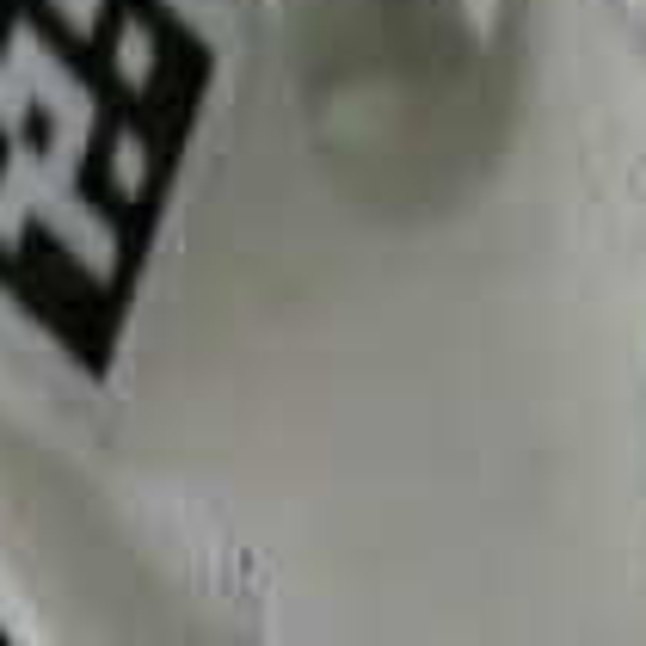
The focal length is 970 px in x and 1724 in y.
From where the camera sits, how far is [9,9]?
0.084 metres

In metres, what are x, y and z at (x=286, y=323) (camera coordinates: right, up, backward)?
(-0.004, 0.000, -0.093)

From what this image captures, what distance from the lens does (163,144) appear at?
8.8cm

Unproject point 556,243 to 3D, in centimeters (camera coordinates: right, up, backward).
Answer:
(2.3, 0.4, -9.4)

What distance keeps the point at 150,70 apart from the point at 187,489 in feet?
0.078

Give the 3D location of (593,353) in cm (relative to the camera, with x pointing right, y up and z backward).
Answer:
(2.7, -0.2, -9.7)

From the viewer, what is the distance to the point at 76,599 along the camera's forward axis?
22.4 cm

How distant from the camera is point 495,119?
0.091m

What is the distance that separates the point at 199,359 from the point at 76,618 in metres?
0.142

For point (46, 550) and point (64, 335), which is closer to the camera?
point (64, 335)

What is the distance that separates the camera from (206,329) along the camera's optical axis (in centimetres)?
9.2

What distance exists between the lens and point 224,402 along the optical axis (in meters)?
0.094

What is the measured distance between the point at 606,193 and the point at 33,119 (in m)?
0.054

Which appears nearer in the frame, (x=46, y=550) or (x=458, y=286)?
(x=458, y=286)

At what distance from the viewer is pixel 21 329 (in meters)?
0.090

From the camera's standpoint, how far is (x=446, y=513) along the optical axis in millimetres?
99

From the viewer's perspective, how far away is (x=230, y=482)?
0.096m

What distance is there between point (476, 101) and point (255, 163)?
0.070 feet

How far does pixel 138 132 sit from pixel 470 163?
0.102ft
